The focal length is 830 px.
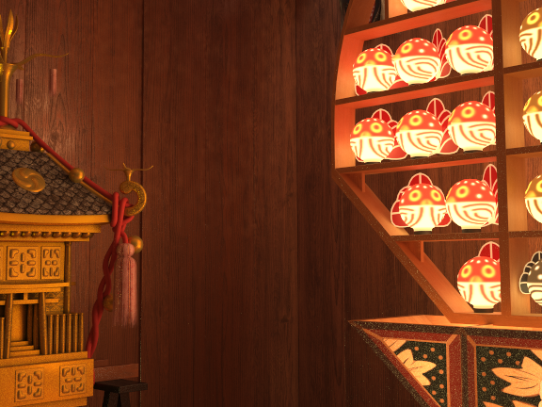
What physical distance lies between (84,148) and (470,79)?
4.50 feet

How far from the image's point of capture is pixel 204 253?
327cm

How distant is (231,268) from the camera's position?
11.0 feet

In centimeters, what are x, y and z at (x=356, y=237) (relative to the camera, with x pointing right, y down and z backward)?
(35, 14, -339)

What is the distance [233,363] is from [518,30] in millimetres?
1752

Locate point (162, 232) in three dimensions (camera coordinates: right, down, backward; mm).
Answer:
(-404, 106, -3122)

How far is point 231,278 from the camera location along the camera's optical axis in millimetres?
3354

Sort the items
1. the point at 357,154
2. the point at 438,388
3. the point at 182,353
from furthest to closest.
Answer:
the point at 182,353
the point at 357,154
the point at 438,388

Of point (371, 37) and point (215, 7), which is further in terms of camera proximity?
point (215, 7)

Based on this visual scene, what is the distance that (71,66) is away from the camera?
114 inches

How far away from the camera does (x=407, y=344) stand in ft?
7.38

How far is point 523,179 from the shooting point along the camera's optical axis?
2.25m

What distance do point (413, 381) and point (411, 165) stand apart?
0.62 m

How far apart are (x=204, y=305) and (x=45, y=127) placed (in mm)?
927

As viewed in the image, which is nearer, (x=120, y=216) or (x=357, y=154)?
(x=120, y=216)

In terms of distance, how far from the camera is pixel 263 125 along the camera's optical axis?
3.53 m

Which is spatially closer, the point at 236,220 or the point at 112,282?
the point at 112,282

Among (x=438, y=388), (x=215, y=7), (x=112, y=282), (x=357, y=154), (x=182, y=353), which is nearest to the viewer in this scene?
(x=438, y=388)

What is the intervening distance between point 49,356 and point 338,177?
39.8 inches

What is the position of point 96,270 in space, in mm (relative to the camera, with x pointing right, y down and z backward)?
(-607, 234, -2933)

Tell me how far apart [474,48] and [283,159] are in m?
1.43

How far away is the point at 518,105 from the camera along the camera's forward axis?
2257 millimetres

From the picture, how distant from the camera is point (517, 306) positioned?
2188 mm
